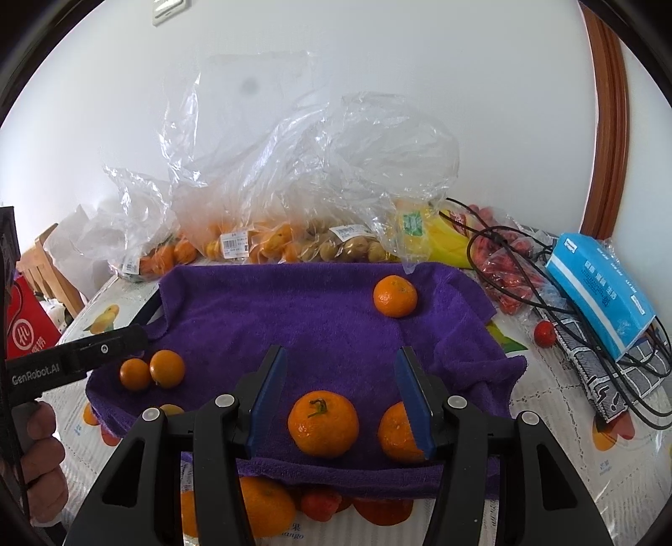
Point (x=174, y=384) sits 175 mm from the camera.
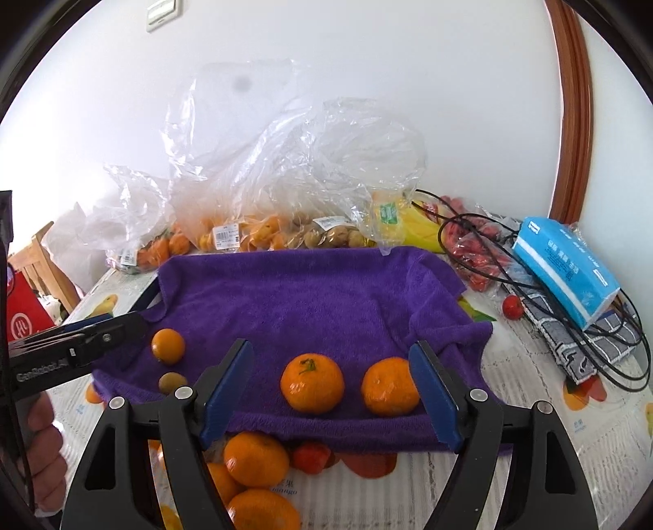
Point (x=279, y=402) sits 172 mm from the camera.
